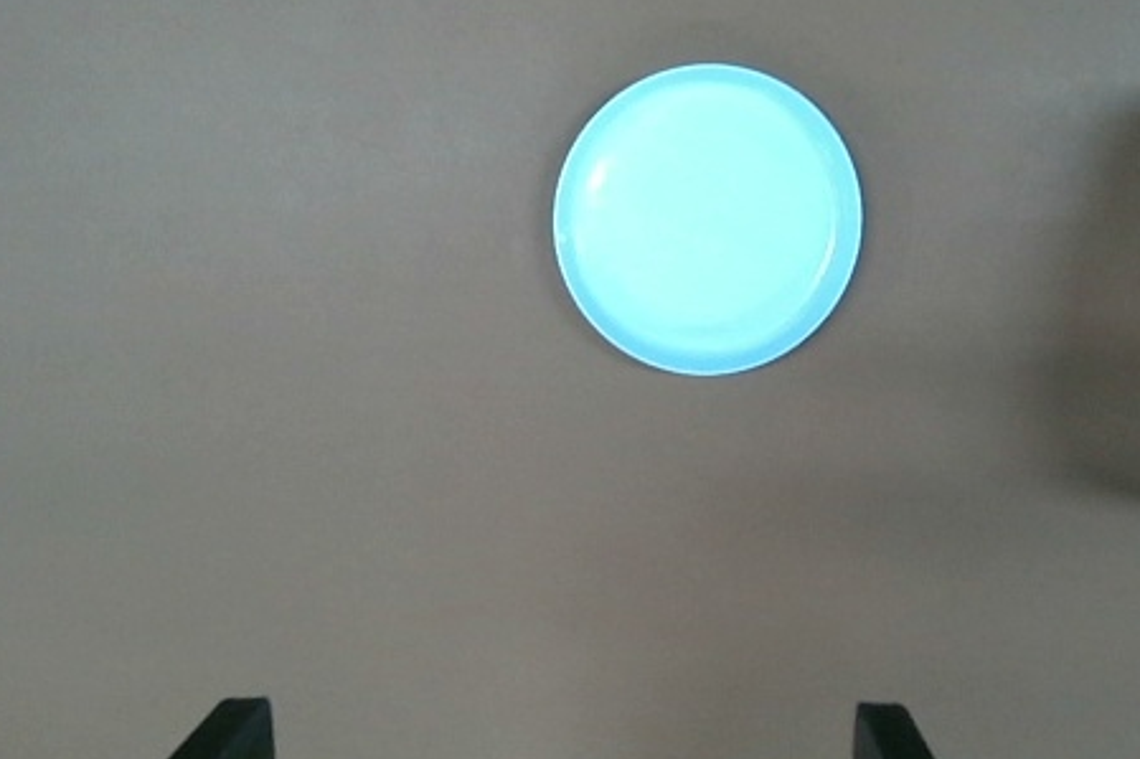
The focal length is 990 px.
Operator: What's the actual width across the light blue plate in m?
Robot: 0.186 m
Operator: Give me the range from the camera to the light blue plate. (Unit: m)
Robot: 0.599 m
